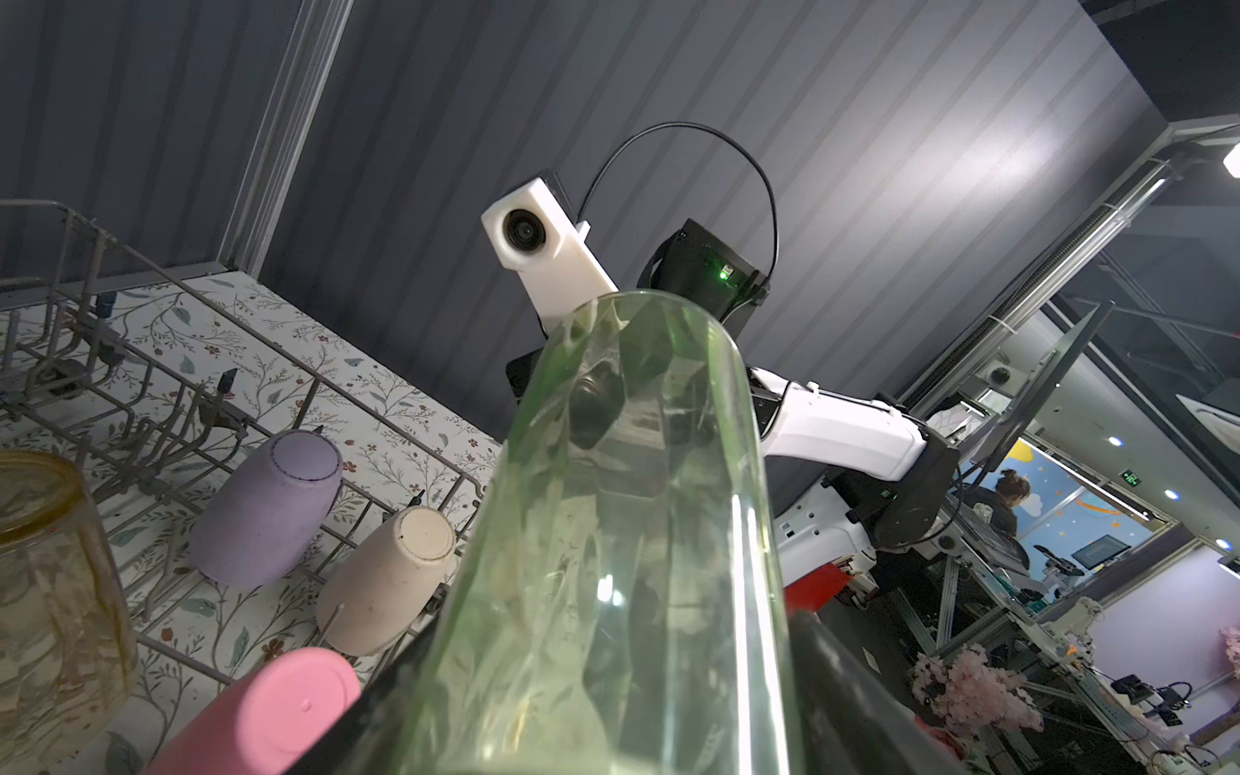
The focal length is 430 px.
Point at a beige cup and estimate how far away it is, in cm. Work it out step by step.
Pixel: (385, 582)
Edge pixels: (355, 550), (420, 611)
Size in pixels = √((420 − 355)² + (611 − 550)²) = 89 px
Physical size ≈ 6.8 cm
Depth = focal length × physical size / size in pixels = 430 × 6.8 / 89 = 32.9 cm
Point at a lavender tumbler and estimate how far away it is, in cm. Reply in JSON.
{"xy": [256, 528], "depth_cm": 31.8}
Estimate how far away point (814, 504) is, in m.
0.47
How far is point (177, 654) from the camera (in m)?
0.29
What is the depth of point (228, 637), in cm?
34.5
